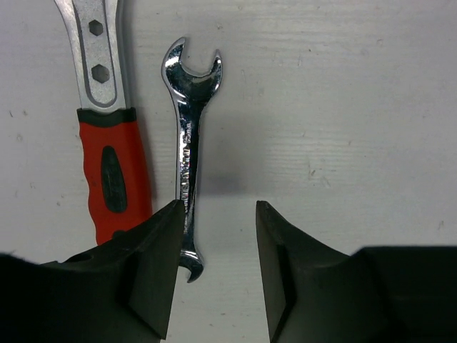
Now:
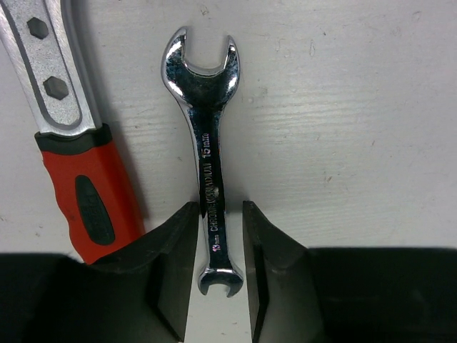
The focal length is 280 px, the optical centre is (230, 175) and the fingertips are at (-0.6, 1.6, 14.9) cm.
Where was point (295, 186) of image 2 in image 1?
[283, 176]
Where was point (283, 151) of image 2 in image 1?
[275, 143]
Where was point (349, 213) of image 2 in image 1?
[330, 206]
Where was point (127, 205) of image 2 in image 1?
[141, 177]
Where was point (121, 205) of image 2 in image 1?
[136, 176]
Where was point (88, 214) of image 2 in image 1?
[108, 182]
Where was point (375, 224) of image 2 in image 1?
[353, 220]
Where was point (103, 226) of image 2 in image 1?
[118, 194]
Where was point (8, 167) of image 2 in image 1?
[48, 138]
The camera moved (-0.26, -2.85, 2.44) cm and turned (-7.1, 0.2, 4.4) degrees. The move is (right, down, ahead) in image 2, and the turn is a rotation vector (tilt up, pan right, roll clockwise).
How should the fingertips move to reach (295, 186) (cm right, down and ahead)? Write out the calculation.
In image 1: (283, 176)
Lens distortion: small
Without the rotation = (283, 176) rotated by (7.1, -0.2, -4.4) degrees = (281, 137)
Parallax in y = 137 - 186 = -49 px
Pixels from centre = 137 - 175 = -38 px
Depth = (focal length × move down - pixels from centre × move ahead) / parallax = (280 × (-2.85) - (-38) × 2.44) / (-49) = (-798 - (-92.72)) / (-49) = -705.28 / (-49) = 14.4 cm
Right of the camera = (x - centre x) × depth / focal length = (295 - 230) × 14.4 / 280 = 3.3 cm
Down from the camera = (y - centre y) × depth / focal length = (186 - 175) × 14.4 / 280 = 0.6 cm
From the fingertips = (right, down, depth) - fingertips = (3.3, 0.6, 14.4) - (-0.6, 1.6, 14.9) = (3.9, -1.0, -0.5) cm
Between the fingers? maybe
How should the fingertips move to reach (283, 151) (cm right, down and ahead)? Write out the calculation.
In image 1: (275, 143)
Lens distortion: small
Without the rotation = (275, 143) rotated by (7.1, -0.2, -4.4) degrees = (271, 104)
Parallax in y = 104 - 151 = -47 px
Pixels from centre = 104 - 175 = -71 px
Depth = (focal length × move down - pixels from centre × move ahead) / parallax = (280 × (-2.85) - (-71) × 2.44) / (-47) = (-798 - (-173.24)) / (-47) = -624.76 / (-47) = 13.3 cm
Right of the camera = (x - centre x) × depth / focal length = (283 - 230) × 13.3 / 280 = 2.5 cm
Down from the camera = (y - centre y) × depth / focal length = (151 - 175) × 13.3 / 280 = -1.1 cm
From the fingertips = (right, down, depth) - fingertips = (2.5, -1.1, 13.3) - (-0.6, 1.6, 14.9) = (3.1, -2.7, -1.6) cm
Between the fingers? no
